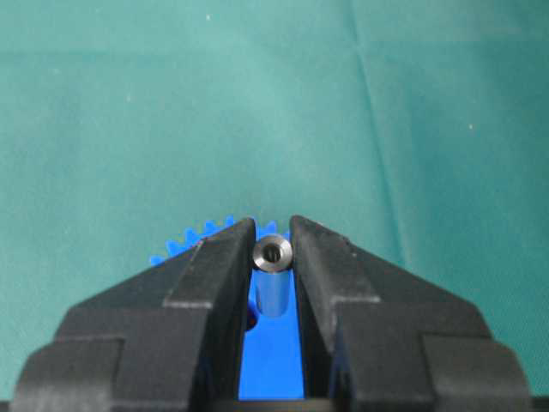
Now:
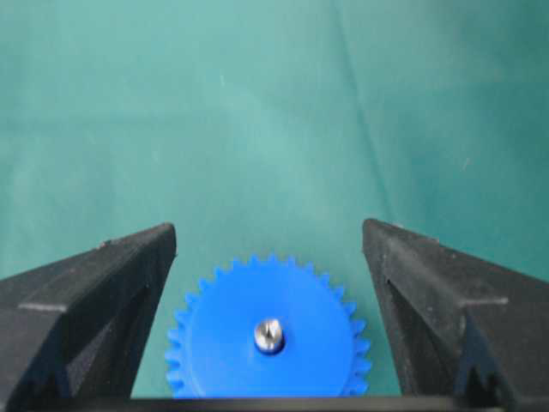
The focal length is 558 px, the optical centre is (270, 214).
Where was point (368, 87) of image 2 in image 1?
[370, 35]
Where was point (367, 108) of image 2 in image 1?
[367, 59]
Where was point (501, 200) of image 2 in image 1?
[505, 169]
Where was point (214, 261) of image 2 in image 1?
[188, 216]
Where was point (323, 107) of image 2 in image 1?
[319, 55]
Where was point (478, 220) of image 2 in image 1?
[478, 189]
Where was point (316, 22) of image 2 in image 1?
out of view
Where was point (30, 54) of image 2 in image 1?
out of view
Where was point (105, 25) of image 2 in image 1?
out of view
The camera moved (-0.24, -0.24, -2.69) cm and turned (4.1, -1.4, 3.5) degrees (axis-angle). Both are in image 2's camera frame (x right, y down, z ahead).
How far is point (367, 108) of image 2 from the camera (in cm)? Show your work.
Same point in image 1: (367, 59)
Lens distortion: small
With the camera's turn undone = (367, 59) rotated by (-4.1, 1.4, -3.5) degrees = (371, 95)
Disparity in y = 95 − 108 = -13 px
Pixels from centre = 95 − 214 = -119 px
Depth = (focal length × move down − pixels from centre × move ahead) ÷ disparity = (558 × (-0.24) − (-119) × (-2.69)) ÷ (-13) = (-133.92 − 320.11) ÷ (-13) = -454.03 ÷ (-13) = 34.9 cm
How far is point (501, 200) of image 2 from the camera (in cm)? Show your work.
Same point in image 1: (505, 169)
Lens distortion: small
With the camera's turn undone = (505, 169) rotated by (-4.1, 1.4, -3.5) degrees = (518, 194)
Disparity in x = 518 − 501 = 17 px
Pixels from centre = 518 − 270 = 248 px
Depth = (focal length × move right − pixels from centre × move ahead) ÷ disparity = (558 × (-0.24) − 248 × (-2.69)) ÷ 17 = (-133.92 − (-667.12)) ÷ 17 = 533.2 ÷ 17 = 31.4 cm
